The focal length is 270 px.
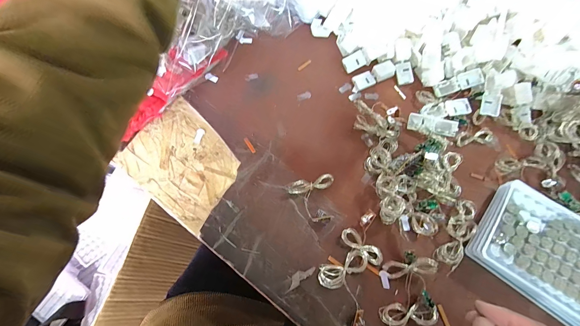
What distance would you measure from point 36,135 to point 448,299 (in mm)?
387

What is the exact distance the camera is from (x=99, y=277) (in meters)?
0.586

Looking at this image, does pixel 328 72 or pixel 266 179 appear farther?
pixel 328 72

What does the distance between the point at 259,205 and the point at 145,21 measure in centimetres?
20.1

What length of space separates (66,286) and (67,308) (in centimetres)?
5.9

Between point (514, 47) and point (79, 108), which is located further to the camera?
point (514, 47)

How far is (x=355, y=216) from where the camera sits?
0.297 meters

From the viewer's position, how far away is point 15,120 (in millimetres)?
174

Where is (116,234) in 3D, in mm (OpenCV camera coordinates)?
(-387, 160, 601)

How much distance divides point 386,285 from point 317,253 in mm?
75

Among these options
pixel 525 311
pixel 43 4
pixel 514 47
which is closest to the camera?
pixel 43 4

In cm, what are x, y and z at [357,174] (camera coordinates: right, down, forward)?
(7.8, 1.4, 31.1)

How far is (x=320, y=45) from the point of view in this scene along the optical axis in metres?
0.365

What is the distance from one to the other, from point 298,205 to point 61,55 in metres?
0.243

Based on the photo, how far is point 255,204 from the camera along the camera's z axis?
0.300m

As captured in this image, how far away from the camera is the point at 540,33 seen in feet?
1.022

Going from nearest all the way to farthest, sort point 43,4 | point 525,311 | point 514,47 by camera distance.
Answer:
point 43,4 → point 525,311 → point 514,47

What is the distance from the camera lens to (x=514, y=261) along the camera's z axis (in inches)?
10.22

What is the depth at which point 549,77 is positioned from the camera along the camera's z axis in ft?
1.028

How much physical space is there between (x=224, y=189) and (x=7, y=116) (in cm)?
18.0

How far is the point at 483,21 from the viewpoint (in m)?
0.335

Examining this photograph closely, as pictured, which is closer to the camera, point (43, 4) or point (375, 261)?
point (43, 4)

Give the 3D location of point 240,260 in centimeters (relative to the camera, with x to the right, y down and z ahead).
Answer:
(-5.2, 10.2, 28.1)
